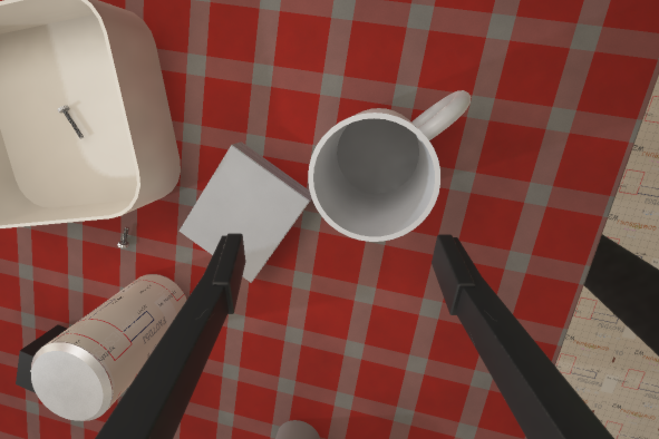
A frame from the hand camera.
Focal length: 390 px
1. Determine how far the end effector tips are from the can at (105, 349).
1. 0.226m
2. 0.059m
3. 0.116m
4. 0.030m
1. 0.226m
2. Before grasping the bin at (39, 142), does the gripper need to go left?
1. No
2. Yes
2. Yes
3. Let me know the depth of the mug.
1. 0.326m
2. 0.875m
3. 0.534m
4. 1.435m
1. 0.326m
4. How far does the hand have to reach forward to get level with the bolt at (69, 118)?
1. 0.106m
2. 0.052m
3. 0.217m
3. 0.217m
